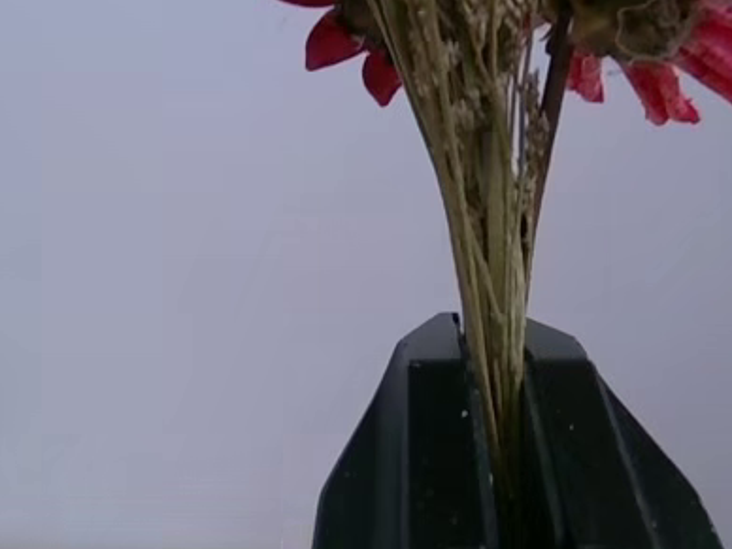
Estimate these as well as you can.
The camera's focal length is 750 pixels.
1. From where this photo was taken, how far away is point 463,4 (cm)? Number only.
8.3
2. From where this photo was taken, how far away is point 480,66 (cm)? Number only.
8.2
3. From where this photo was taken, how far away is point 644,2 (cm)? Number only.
9.1
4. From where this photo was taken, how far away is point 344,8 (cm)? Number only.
10.0
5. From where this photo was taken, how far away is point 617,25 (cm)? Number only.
9.3
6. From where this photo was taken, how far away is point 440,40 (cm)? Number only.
8.3
